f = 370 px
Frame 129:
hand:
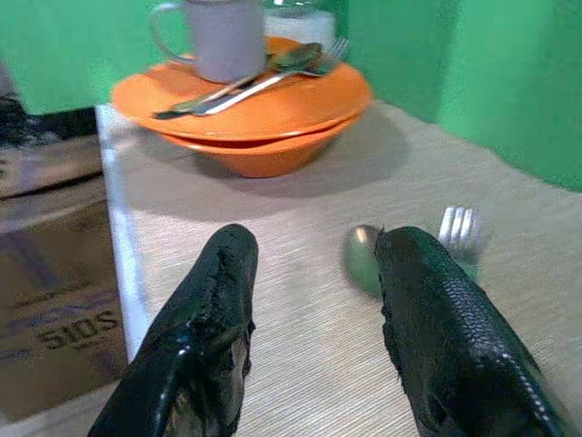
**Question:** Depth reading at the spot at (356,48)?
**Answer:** Close to 44.6 centimeters.

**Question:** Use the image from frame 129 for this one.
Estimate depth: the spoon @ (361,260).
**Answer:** It's 23.4 centimeters away.

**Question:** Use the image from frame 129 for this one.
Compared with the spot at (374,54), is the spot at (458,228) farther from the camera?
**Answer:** no

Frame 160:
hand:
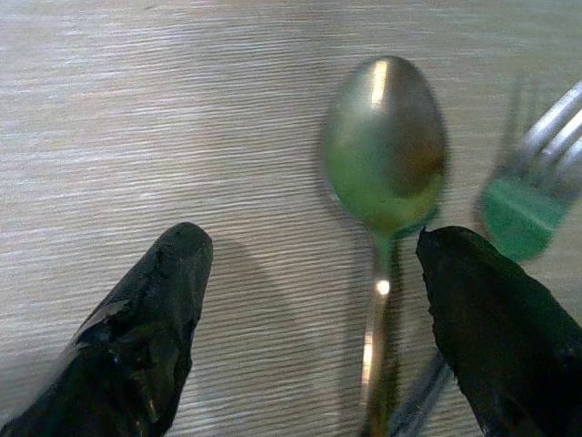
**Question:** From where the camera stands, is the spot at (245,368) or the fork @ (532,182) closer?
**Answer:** The spot at (245,368) is in front.

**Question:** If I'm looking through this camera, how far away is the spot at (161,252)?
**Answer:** 8.5 centimeters.

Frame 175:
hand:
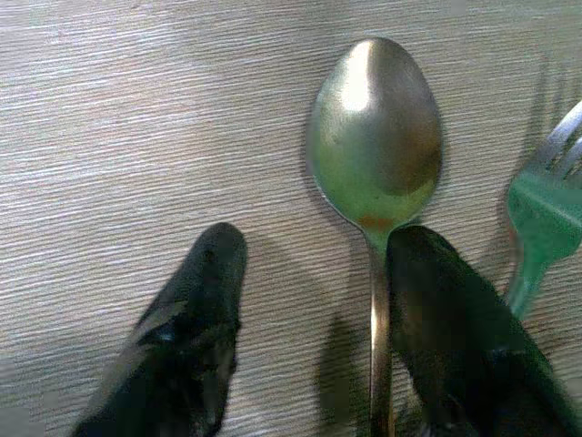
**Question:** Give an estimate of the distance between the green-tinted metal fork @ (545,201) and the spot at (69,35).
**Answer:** Straight line: 15.4 centimeters.

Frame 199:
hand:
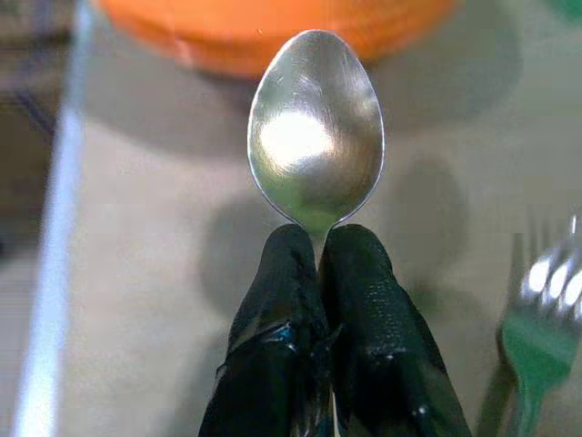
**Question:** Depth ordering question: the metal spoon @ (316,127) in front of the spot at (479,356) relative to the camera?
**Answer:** yes

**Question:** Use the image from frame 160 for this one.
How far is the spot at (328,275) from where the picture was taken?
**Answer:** About 10.3 centimeters from the camera.

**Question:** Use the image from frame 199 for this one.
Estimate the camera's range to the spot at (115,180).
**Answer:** About 19.1 centimeters from the camera.

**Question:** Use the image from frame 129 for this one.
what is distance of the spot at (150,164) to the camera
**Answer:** 36.0 centimeters from the camera.

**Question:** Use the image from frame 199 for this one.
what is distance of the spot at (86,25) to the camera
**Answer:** 27.5 centimeters.

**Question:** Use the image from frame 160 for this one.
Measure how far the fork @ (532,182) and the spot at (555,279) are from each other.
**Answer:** Around 3.0 centimeters, point to point.

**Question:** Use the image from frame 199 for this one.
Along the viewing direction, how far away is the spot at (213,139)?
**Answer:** Its depth is about 20.2 centimeters.

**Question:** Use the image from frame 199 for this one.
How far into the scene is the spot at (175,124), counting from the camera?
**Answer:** Around 21.0 centimeters.

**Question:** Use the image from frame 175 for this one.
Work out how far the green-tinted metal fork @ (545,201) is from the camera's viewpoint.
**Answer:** Its depth is about 10.2 centimeters.

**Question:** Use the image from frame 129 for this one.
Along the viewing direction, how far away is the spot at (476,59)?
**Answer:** Estimated at 31.1 centimeters.

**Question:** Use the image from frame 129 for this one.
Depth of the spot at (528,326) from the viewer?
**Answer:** Looks like 19.3 centimeters.

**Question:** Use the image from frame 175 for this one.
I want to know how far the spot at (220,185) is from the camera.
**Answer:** The depth is 10.5 centimeters.

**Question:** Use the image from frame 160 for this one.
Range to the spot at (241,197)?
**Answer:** 10.9 centimeters.

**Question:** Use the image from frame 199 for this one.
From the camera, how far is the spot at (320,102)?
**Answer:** Estimated at 11.0 centimeters.

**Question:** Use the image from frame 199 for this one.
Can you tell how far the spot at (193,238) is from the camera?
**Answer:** Roughly 17.0 centimeters from the viewpoint.

